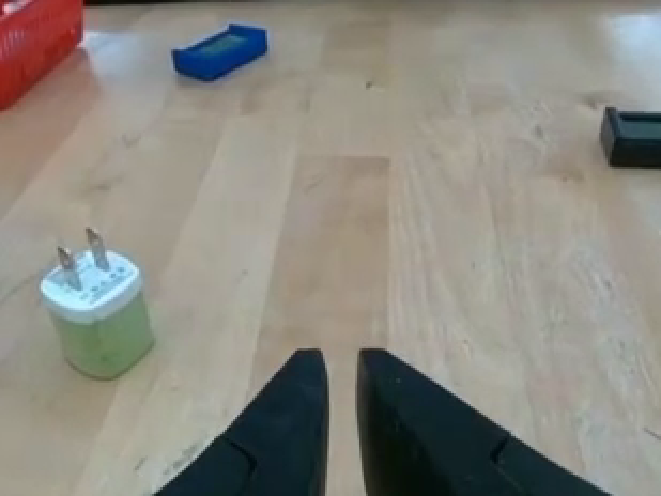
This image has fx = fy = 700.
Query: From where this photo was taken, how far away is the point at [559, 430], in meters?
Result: Estimated at 0.221 m.
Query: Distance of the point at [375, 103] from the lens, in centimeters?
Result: The depth is 41.8 cm.
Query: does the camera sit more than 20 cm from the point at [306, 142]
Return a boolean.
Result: true
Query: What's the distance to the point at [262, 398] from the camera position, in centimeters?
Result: 8.6 cm or so.
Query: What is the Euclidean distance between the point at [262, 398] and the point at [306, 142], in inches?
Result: Somewhere around 12.1 in.
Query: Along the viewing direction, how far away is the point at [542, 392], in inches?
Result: I'd estimate 9.2 in.
